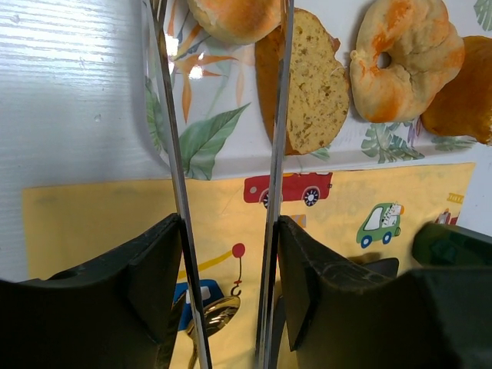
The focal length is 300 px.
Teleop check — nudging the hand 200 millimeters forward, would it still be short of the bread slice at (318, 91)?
no
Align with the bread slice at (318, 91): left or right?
right
